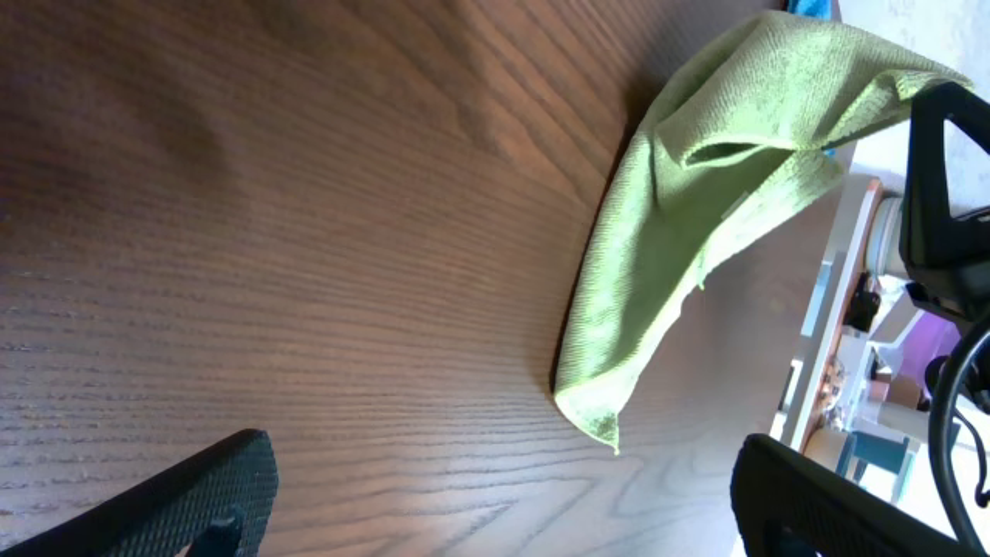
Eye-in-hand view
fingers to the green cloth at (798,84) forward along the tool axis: 19.9 cm
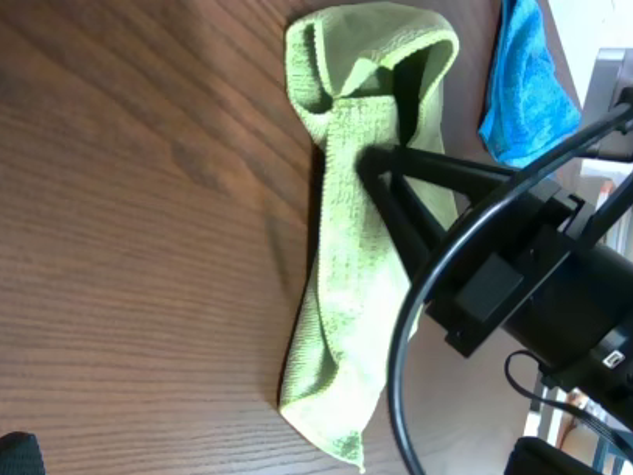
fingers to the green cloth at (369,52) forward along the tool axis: 18.6 cm
